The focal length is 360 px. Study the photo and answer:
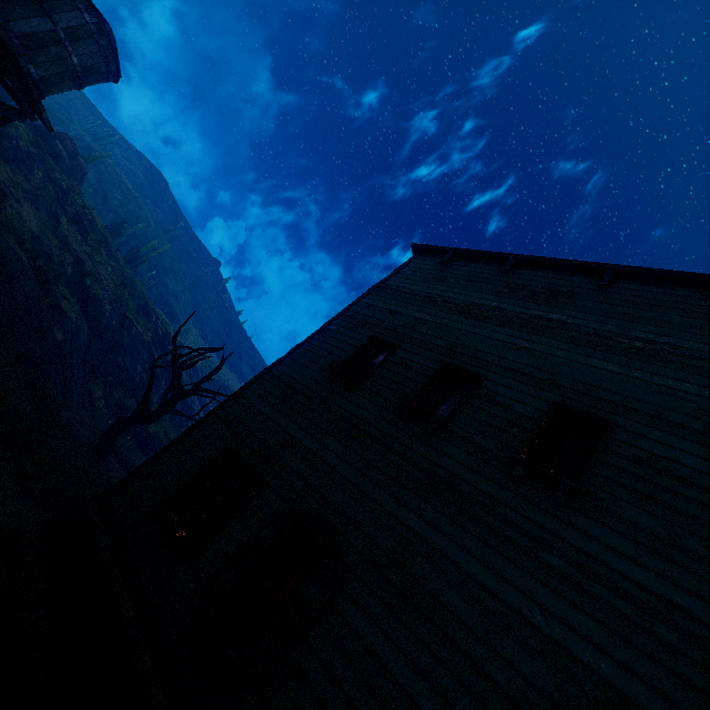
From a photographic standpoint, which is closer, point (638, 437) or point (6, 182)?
point (638, 437)

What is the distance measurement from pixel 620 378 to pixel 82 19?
1720cm

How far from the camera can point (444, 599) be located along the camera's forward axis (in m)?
4.02

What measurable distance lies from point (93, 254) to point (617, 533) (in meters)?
30.6

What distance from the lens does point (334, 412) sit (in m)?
6.75

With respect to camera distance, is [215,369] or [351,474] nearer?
[351,474]

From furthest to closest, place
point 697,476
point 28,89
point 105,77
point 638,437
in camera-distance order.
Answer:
point 105,77, point 28,89, point 638,437, point 697,476

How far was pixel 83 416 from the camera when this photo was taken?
16500 mm

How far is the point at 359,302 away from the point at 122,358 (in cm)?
2063

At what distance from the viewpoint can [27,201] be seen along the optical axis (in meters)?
19.5

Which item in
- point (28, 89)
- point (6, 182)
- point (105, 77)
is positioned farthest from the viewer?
point (6, 182)

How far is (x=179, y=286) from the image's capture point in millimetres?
60312

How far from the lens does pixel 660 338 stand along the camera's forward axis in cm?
601

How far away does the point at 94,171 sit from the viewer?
168 ft

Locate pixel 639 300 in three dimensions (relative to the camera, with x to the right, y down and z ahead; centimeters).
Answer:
(550, -106, 686)

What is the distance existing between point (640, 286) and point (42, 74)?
17.2m

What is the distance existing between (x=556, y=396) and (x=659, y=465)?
154cm

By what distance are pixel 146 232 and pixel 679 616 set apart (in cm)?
6662

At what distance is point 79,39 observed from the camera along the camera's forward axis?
1089cm

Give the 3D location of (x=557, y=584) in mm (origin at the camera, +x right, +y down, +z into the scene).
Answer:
(2202, 2492, 3861)

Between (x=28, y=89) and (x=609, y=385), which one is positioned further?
(x=28, y=89)

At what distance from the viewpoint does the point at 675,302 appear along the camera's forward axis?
259 inches

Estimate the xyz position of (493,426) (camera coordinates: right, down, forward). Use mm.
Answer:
(2178, 1128, 5598)
